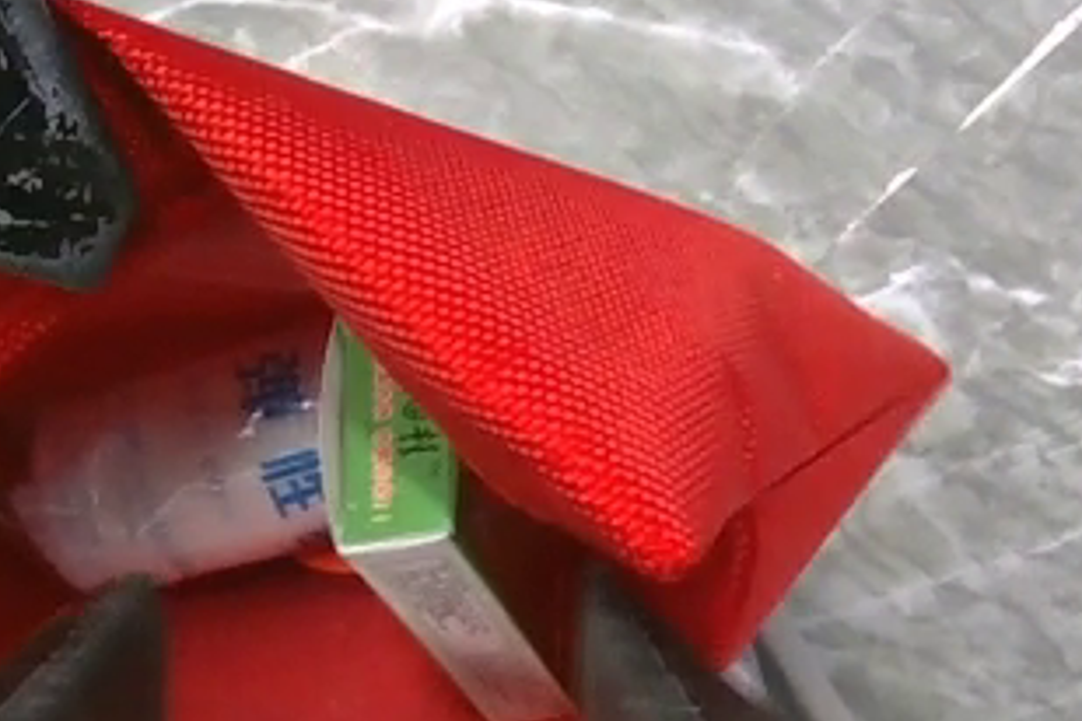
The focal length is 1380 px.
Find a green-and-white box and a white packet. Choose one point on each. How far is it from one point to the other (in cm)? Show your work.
Green-and-white box: pixel (397, 484), depth ≈ 15.3 cm
White packet: pixel (166, 477), depth ≈ 18.2 cm
Gap in the image plane ≈ 3.1 cm
Depth gap = 18.2 - 15.3 = 2.9 cm
Distance = sqrt(gap in the image plane^2 + depth gap^2) = sqrt(3.1^2 + 2.9^2) = 4.2 cm
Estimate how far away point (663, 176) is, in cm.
34.6
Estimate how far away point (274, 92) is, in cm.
12.6
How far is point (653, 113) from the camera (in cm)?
34.9
